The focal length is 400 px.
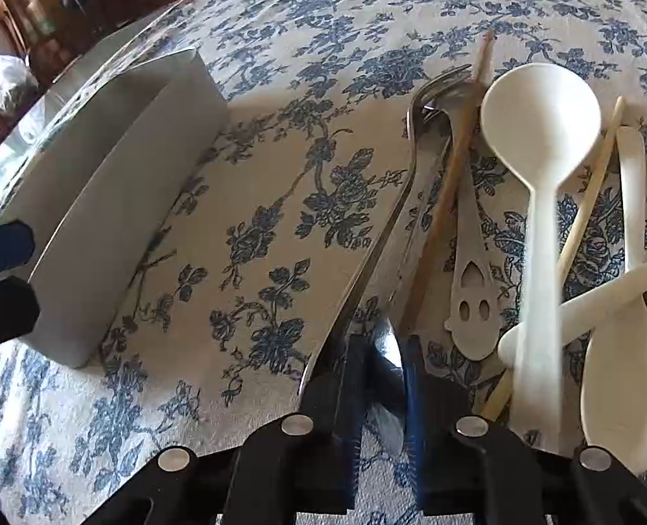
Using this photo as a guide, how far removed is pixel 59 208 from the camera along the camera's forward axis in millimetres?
255

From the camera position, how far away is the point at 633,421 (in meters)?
0.081

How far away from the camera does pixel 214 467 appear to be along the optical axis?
72 mm

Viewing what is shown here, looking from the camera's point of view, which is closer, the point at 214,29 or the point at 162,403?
the point at 162,403

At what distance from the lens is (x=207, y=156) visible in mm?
241

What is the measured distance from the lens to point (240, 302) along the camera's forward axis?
0.539 ft

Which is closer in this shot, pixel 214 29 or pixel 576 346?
pixel 576 346

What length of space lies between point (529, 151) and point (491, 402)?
10.0 cm

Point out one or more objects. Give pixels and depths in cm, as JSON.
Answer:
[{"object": "metal spoon", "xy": [386, 365], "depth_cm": 11.1}]

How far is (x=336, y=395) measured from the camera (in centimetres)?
9.1

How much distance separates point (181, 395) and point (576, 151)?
18.7cm

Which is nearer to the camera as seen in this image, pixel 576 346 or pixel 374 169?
pixel 576 346

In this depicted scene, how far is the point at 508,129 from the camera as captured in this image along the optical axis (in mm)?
147

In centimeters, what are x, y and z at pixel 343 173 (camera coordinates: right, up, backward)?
(0.9, 4.3, -18.8)

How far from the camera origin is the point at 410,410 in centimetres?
8.3

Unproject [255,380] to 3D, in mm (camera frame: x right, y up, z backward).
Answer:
(-26, -43, -143)

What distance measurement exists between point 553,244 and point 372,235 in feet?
0.236
